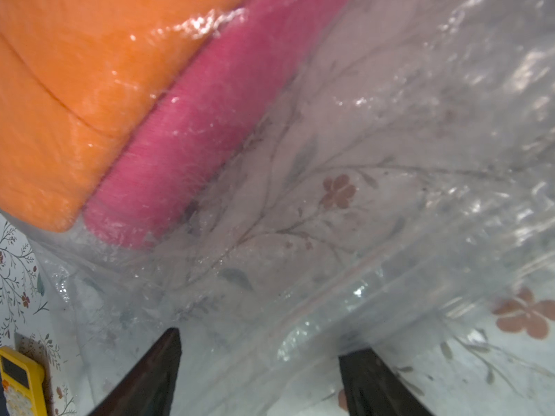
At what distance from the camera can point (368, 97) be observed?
0.324 feet

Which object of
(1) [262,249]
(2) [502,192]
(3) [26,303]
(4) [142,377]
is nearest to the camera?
(4) [142,377]

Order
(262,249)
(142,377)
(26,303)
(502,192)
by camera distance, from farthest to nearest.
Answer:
(26,303), (262,249), (502,192), (142,377)

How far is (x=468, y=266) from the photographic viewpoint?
9.2 centimetres

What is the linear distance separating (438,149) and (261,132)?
7.4 centimetres

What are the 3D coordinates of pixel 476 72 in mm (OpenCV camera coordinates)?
(68, -44, 87)

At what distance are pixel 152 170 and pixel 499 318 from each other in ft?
0.47

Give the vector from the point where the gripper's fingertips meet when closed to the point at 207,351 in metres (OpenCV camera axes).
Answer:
(-0.036, 0.035, 0.049)

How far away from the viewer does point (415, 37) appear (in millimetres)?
92

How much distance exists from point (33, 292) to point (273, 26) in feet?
1.12

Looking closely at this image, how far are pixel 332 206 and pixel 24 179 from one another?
0.13 meters

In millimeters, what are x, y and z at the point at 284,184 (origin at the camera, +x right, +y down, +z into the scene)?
(3, -11, 115)

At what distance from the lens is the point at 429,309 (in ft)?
0.32

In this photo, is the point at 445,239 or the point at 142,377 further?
the point at 445,239

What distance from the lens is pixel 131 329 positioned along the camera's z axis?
0.17 meters

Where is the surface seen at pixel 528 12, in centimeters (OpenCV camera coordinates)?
(8.0, -5.9, 8.2)

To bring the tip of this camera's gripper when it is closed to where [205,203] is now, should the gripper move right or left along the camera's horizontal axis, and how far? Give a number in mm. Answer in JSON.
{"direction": "left", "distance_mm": 35}

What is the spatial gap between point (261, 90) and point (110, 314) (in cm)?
20.1

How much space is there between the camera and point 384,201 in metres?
0.10

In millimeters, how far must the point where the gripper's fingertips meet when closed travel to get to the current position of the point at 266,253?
39

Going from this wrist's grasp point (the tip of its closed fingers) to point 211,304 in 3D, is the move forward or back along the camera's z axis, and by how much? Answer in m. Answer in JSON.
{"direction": "forward", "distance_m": 0.044}

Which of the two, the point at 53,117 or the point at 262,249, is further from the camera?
the point at 262,249

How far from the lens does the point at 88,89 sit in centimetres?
6.9

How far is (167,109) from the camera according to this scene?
0.08 metres

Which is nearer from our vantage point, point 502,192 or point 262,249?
point 502,192

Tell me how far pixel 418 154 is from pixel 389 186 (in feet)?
0.05

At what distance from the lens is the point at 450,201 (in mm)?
92
